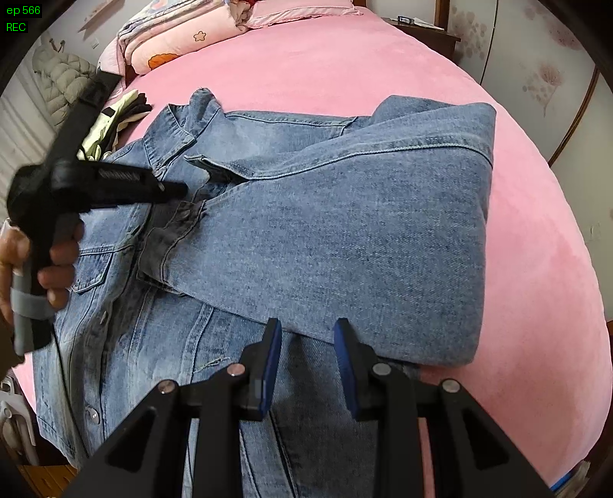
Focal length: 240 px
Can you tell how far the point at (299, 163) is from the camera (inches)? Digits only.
6.4

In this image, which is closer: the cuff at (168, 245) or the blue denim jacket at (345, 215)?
blue denim jacket

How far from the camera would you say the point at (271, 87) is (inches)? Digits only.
12.9

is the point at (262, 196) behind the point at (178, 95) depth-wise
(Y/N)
N

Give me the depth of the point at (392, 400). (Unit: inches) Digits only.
2.4

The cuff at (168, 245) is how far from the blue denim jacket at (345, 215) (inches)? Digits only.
6.1

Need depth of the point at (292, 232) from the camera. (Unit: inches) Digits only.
5.9

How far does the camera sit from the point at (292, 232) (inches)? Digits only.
5.9

